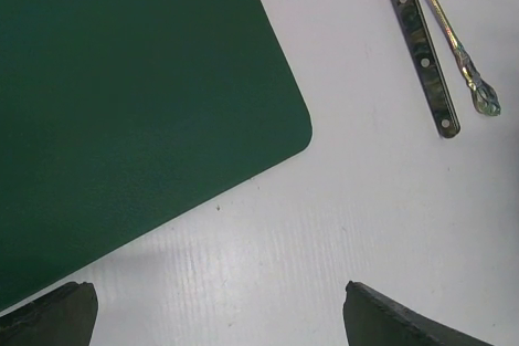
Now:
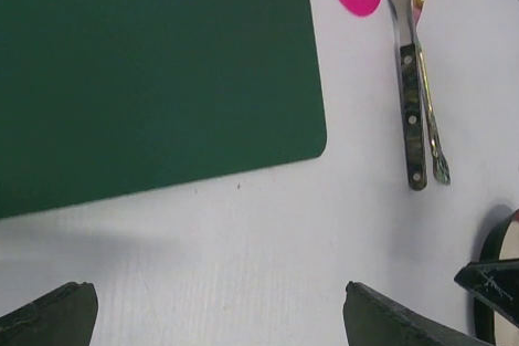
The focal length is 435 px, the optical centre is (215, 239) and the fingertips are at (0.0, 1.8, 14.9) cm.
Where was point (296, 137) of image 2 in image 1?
[274, 138]
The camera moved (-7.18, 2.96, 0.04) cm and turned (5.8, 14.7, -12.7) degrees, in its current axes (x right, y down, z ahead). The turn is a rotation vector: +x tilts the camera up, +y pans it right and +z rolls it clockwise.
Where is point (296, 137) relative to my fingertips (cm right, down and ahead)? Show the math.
In image 1: (274, 138)
Lens distortion: small
With the camera's turn undone = (274, 138) rotated by (-5.8, -14.7, 12.7) degrees = (178, 187)
Parallax in x = 178 − 296 = -118 px
Pixels from centre = 178 − 215 = -37 px
Depth = (focal length × move right − pixels from centre × move ahead) / parallax = (435 × (-7.18) − (-37) × 0.04) / (-118) = (-3123.3 − (-1.48)) / (-118) = -3121.82 / (-118) = 26.5 cm
Right of the camera = (x − centre x) × depth / focal length = (296 − 215) × 26.5 / 435 = 4.9 cm
Down from the camera = (y − centre y) × depth / focal length = (137 − 239) × 26.5 / 435 = -6.2 cm
Offset = (right, down, depth) − fingertips = (4.9, -6.2, 26.5) − (0.0, 1.8, 14.9) = (4.9, -8.0, 11.6) cm
Would the fingertips close on that exact spot? no
